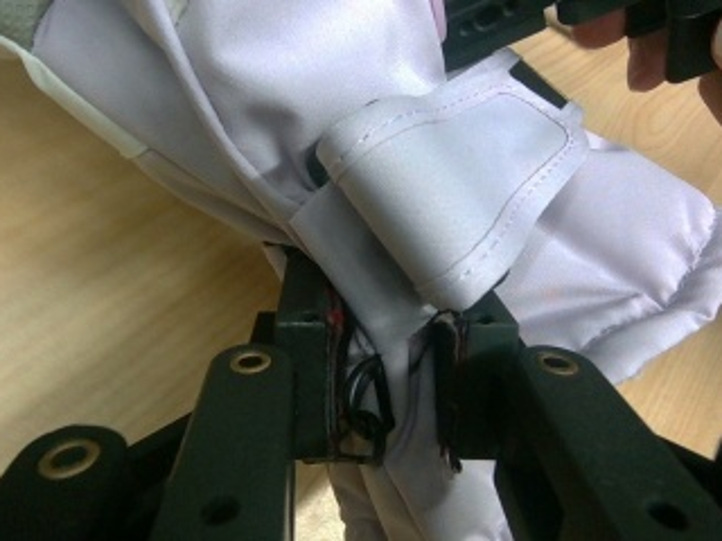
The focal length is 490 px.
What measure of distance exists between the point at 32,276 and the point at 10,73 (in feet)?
0.259

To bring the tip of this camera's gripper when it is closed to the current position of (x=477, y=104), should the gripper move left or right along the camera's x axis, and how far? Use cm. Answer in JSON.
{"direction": "right", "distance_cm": 1.9}

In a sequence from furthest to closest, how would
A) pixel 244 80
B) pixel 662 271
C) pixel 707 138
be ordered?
pixel 707 138
pixel 662 271
pixel 244 80

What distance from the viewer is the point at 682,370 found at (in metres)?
0.230

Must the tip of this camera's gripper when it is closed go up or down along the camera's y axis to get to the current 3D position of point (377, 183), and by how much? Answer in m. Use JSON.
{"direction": "up", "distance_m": 0.021}

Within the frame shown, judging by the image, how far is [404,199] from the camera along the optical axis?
0.076 m

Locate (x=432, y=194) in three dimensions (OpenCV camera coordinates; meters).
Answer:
(0.011, -0.012, 0.077)

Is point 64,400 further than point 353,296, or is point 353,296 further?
point 64,400

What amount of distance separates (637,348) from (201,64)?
0.100 m

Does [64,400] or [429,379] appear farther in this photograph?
[64,400]

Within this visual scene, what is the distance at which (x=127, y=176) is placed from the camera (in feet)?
0.546

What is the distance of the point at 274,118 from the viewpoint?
81 millimetres

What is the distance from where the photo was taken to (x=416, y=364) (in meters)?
0.090

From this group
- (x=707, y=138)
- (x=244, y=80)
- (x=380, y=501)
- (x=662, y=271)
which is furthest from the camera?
(x=707, y=138)

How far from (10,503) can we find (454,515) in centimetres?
6.9

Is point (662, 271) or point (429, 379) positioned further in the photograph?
point (662, 271)

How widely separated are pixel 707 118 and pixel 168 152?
354 mm

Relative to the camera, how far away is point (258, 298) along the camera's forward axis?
0.549 feet

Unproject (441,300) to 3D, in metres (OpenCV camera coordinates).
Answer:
(0.012, 0.005, 0.078)

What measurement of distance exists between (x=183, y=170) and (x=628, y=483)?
0.083 m

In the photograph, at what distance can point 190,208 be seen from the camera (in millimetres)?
171

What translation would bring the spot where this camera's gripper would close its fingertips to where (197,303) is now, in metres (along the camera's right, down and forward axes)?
(-0.056, 0.003, 0.045)

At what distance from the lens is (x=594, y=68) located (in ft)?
0.982

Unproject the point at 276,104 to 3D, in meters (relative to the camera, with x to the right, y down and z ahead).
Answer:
(-0.014, -0.027, 0.079)

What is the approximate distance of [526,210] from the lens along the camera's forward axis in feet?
0.273

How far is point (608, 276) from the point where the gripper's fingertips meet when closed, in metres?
0.057

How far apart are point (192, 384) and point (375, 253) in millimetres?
92
